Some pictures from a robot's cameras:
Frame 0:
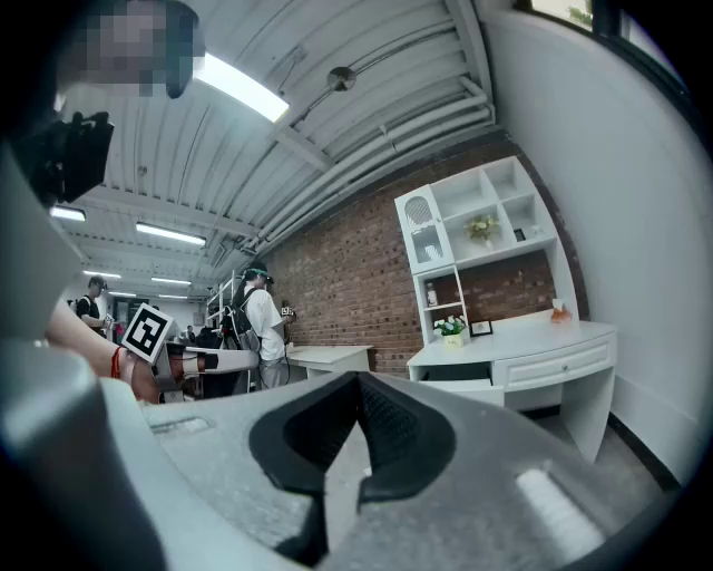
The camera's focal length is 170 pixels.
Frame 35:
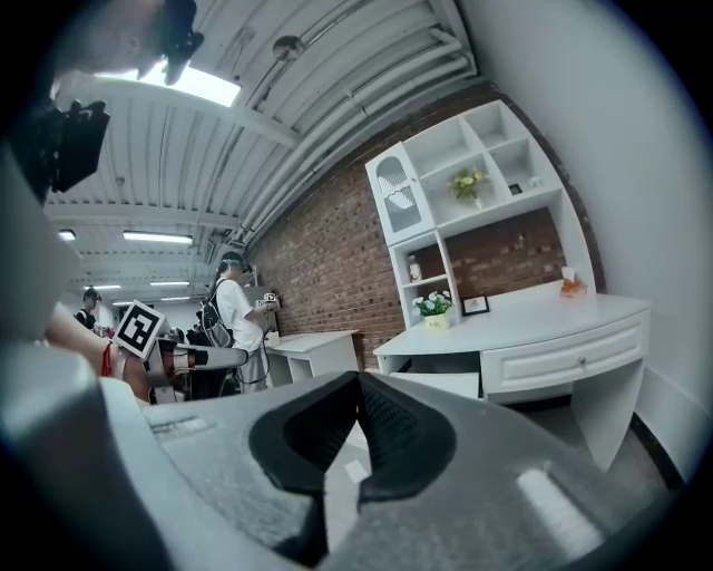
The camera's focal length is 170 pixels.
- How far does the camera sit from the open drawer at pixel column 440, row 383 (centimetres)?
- 51.0 cm
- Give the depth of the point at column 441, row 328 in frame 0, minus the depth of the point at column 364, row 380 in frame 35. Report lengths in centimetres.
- 80.5 cm
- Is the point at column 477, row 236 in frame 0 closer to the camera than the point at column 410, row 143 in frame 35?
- no
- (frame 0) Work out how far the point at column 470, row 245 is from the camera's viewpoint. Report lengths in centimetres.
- 114.5 cm
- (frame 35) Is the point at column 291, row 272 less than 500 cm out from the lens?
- yes
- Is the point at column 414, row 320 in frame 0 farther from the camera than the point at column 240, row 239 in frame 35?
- no
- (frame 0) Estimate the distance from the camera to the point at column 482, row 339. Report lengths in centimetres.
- 89.9 cm
